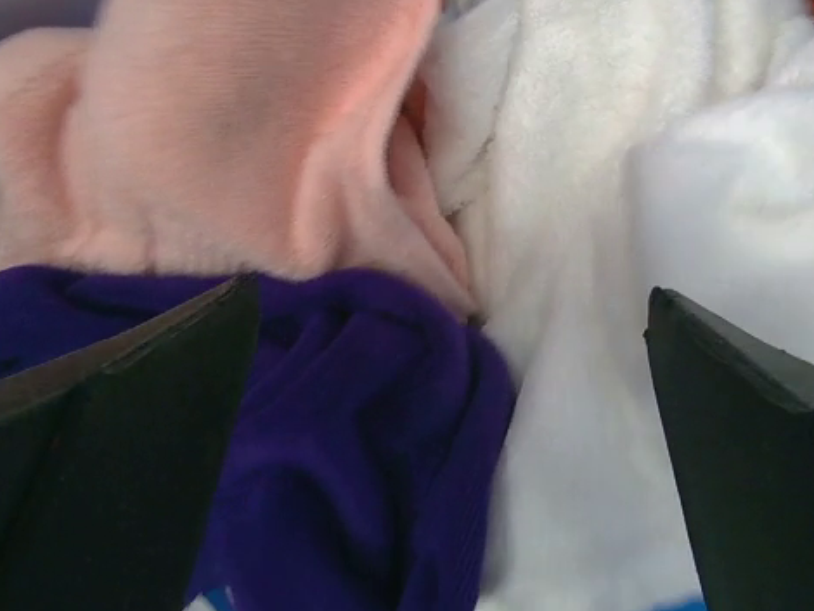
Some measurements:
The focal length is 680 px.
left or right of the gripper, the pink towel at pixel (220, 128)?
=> Left.
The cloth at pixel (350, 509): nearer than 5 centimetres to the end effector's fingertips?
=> Nope.
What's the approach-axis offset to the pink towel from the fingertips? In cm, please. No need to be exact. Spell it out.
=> Four centimetres.
